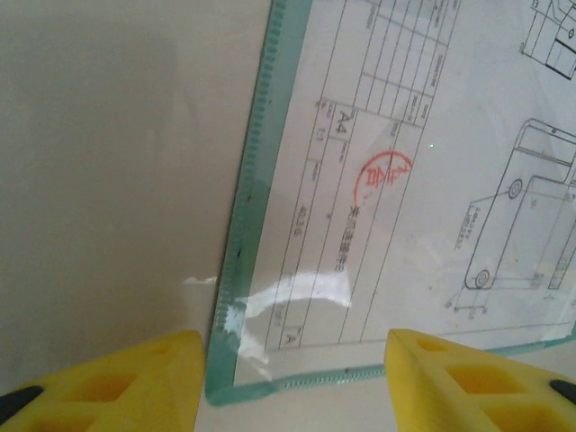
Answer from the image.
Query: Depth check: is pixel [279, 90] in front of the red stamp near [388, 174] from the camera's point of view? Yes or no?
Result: yes
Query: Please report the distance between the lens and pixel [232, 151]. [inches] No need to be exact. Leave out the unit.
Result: 3
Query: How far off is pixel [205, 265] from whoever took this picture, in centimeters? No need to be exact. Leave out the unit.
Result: 10
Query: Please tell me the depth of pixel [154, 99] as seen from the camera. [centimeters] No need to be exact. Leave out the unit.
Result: 8
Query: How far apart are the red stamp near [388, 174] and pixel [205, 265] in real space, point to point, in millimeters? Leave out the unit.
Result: 63
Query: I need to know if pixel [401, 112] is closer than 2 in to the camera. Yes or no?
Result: no
